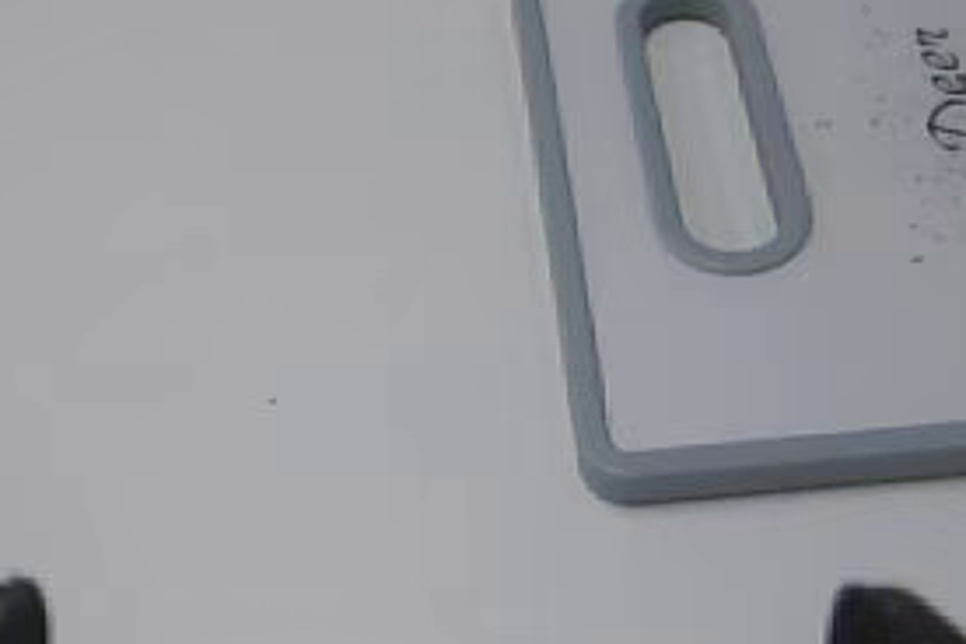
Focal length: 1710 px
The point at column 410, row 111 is 0.0cm above the work surface.
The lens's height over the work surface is 34.8cm.
